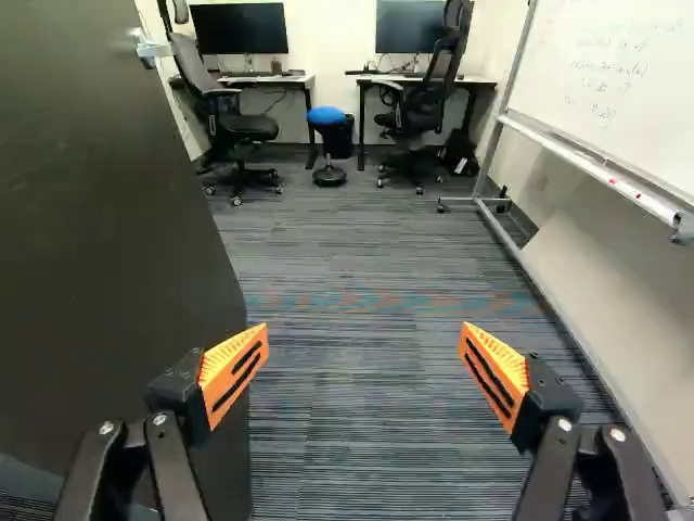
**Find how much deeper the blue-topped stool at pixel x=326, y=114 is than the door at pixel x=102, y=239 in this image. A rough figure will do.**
1.7 meters.

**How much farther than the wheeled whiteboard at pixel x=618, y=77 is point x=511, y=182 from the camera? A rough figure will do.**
1.2 meters.

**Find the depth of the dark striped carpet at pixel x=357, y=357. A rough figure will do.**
1.1 meters.

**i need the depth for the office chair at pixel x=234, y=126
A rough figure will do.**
1.9 meters.

